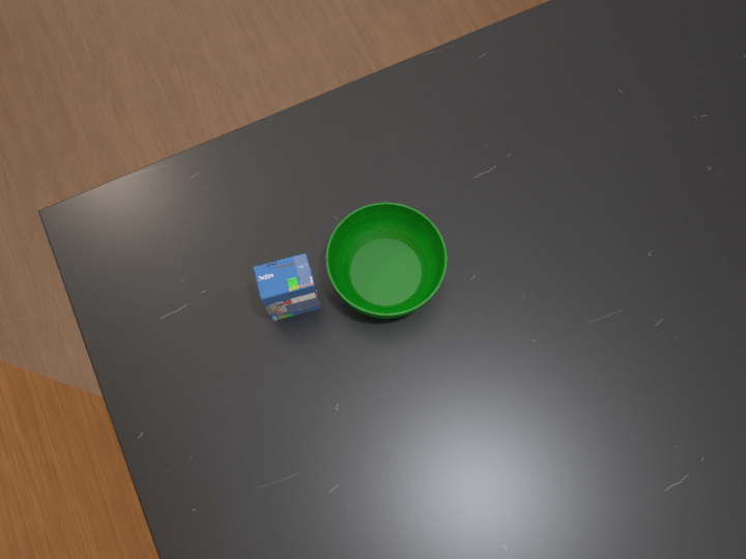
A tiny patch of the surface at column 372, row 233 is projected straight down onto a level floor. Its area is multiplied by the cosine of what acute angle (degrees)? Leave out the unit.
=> 44
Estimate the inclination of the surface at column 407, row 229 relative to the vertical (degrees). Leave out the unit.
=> 36
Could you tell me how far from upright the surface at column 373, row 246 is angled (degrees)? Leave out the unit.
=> 89
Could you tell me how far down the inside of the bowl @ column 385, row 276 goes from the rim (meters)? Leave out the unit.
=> 0.039
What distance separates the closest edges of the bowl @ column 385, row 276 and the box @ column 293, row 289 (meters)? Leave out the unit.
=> 0.014
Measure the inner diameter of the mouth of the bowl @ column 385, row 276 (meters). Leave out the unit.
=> 0.107
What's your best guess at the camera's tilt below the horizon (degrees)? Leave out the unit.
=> 71
